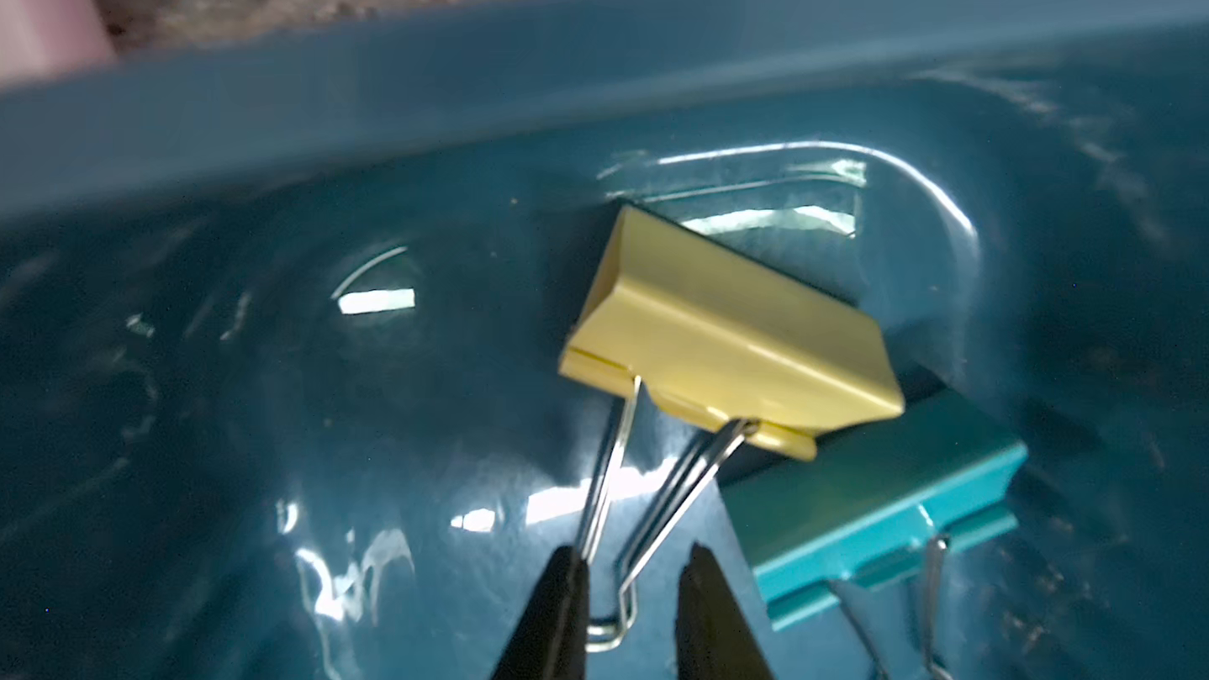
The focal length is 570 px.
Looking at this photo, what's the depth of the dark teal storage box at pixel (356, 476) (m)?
Seen from the camera, the dark teal storage box at pixel (356, 476) lies at a depth of 0.100 m.
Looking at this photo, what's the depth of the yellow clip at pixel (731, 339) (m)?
Seen from the camera, the yellow clip at pixel (731, 339) lies at a depth of 0.084 m.
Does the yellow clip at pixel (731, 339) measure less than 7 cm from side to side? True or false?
True.
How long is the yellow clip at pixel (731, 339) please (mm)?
At full length, the yellow clip at pixel (731, 339) measures close to 52 mm.
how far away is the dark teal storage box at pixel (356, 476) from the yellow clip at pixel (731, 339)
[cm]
As the crow flies, the yellow clip at pixel (731, 339) to the dark teal storage box at pixel (356, 476) is 7.0 cm.
